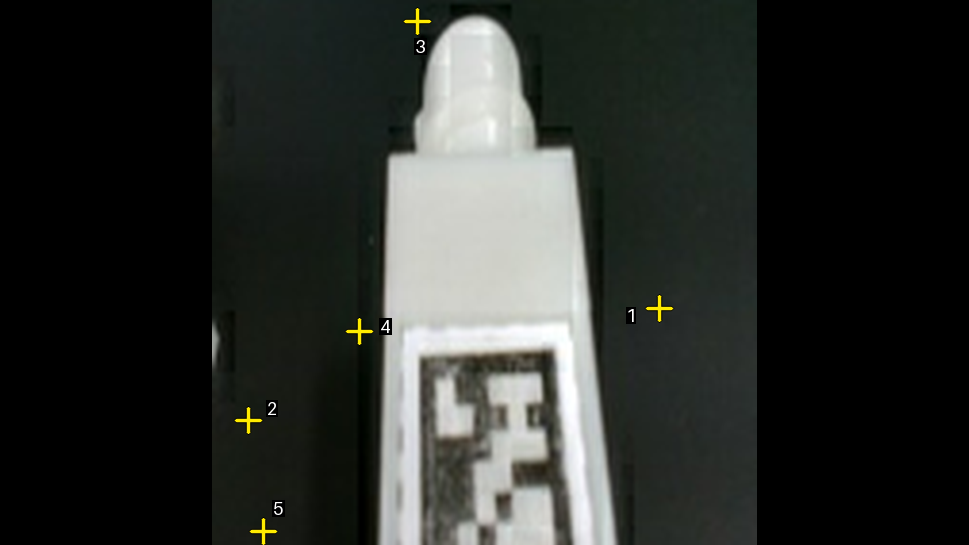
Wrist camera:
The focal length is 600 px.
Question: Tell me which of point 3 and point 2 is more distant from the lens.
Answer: Point 3

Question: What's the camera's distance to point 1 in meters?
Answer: 0.126 meters

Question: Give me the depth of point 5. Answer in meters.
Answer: 0.106 meters

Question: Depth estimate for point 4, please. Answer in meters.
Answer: 0.121 meters

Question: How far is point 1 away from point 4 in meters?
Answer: 0.061 meters

